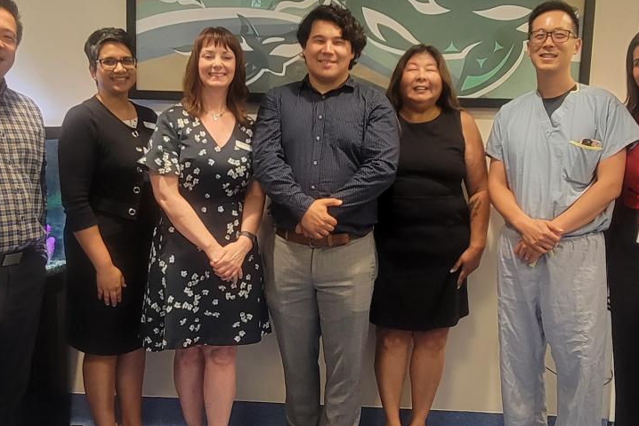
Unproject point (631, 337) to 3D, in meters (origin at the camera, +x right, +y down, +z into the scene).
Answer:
(1.09, 0.43, 2.13)

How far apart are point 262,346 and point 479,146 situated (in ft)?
4.10

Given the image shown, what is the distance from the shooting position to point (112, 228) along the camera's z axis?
2226 mm

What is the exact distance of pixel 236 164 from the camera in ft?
6.87

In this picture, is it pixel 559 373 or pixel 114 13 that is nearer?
pixel 559 373

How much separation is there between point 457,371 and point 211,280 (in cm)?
119

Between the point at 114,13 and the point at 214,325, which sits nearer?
the point at 214,325

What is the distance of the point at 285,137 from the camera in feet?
7.04

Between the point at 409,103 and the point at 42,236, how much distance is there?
1346 millimetres

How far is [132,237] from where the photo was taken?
7.44 feet

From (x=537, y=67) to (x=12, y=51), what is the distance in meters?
1.67

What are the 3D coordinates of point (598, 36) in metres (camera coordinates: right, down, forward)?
(1.12, -0.71, 2.44)

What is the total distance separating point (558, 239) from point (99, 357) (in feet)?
5.48

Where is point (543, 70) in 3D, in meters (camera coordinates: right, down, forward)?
(0.77, -0.49, 2.09)

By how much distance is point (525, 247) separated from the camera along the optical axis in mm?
2098

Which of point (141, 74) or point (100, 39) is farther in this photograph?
point (141, 74)

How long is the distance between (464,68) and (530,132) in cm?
51

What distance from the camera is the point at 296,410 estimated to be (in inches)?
94.3

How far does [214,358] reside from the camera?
88.5 inches

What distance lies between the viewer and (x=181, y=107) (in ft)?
7.04

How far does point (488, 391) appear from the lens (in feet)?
8.75
